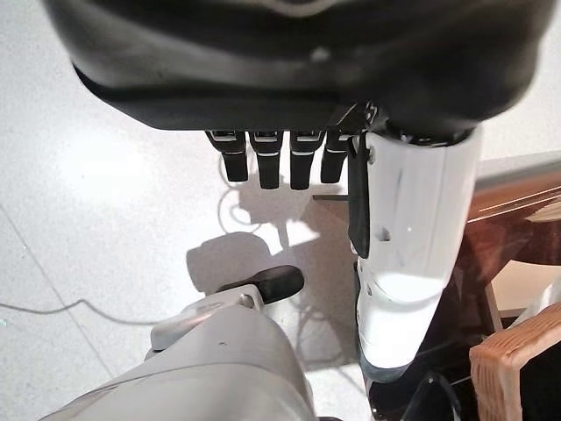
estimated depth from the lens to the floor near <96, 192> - 21.7 in
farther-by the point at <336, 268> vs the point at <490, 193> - 12.3 in
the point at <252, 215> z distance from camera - 22.7 in
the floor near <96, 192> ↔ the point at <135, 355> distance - 12.5 in
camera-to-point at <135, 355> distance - 20.8 in
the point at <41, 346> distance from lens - 20.3 in
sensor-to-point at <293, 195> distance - 23.3 in
